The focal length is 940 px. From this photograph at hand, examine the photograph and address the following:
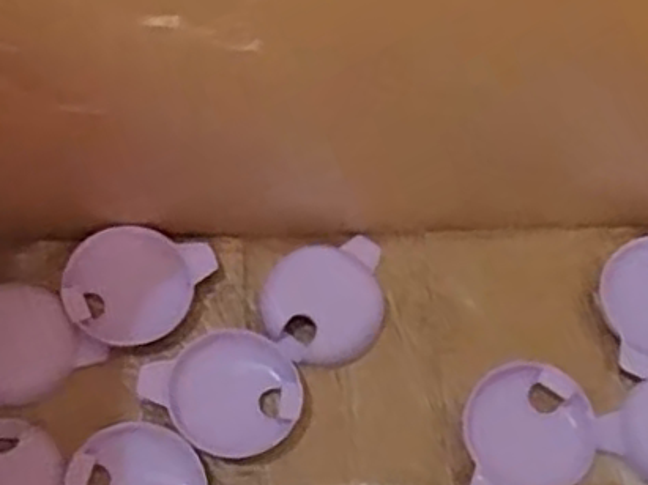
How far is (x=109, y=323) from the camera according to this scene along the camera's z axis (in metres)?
0.637

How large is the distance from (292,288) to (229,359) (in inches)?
3.01

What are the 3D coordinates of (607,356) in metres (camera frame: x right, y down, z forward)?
(0.200, 0.082, 0.688)

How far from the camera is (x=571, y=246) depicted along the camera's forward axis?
2.392 ft

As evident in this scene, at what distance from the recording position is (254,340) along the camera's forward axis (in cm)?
63.9

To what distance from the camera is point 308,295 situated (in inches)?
26.54

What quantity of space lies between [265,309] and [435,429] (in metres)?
0.145

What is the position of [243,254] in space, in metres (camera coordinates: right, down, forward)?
(-0.059, 0.009, 0.686)

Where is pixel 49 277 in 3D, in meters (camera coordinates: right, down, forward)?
(-0.195, 0.025, 0.649)

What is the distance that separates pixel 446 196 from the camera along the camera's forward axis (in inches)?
28.09

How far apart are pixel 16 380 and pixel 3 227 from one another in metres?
0.103

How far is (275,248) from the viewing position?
69.3 cm

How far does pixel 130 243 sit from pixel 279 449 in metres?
0.178

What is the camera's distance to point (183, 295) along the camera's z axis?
0.656 meters

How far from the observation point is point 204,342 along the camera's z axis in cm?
63.2

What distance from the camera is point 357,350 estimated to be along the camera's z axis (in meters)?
0.668

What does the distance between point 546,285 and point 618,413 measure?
106mm
